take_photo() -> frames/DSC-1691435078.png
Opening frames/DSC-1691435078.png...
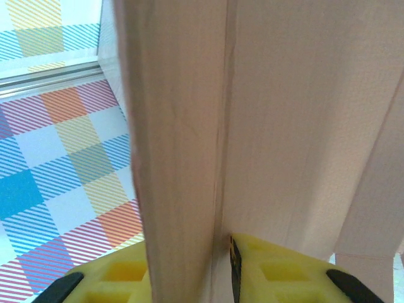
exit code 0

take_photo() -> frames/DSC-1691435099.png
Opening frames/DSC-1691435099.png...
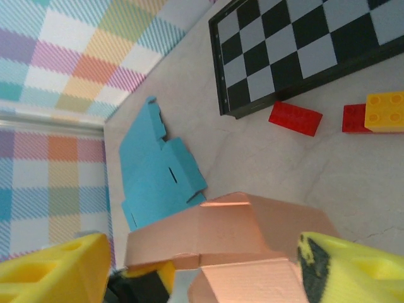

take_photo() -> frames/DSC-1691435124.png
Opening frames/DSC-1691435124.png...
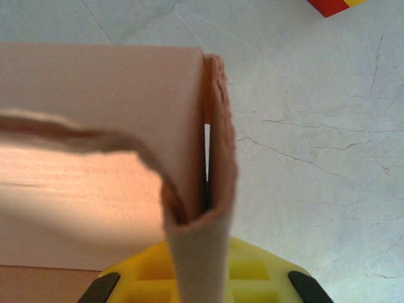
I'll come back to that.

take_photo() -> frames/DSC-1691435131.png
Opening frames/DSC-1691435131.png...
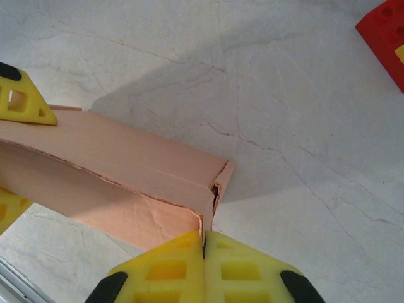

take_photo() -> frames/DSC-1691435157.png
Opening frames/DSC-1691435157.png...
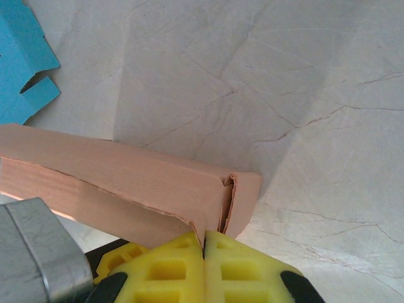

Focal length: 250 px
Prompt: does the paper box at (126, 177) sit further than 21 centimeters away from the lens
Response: no

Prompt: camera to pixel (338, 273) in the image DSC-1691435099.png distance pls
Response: 6.5 centimeters

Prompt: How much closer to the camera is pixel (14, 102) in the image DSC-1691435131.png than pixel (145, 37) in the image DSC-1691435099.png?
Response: 42.1 centimeters

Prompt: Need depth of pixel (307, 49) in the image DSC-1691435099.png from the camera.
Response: 30.1 centimeters

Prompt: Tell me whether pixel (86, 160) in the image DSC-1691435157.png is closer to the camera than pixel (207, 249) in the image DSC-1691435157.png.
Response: no

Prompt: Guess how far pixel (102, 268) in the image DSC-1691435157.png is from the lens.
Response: 12.1 centimeters

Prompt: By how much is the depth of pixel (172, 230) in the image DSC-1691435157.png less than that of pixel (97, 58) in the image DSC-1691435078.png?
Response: 56.9 centimeters

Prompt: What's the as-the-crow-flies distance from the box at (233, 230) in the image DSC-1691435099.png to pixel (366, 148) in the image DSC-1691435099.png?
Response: 21.1 centimeters

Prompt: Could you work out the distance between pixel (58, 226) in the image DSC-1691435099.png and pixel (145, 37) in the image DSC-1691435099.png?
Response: 58.3 centimeters

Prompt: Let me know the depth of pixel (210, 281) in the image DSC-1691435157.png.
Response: 6.0 centimeters

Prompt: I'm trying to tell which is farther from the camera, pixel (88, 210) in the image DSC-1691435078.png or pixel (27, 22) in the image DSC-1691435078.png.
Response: pixel (88, 210) in the image DSC-1691435078.png

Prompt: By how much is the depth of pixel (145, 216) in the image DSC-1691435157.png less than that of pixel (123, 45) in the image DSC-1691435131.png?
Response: 11.7 centimeters

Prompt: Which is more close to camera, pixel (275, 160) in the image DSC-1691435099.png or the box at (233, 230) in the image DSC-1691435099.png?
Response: the box at (233, 230) in the image DSC-1691435099.png

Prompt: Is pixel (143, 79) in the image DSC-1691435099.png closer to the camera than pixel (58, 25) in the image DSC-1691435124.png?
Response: no

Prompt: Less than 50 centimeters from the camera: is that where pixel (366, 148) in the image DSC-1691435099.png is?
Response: yes

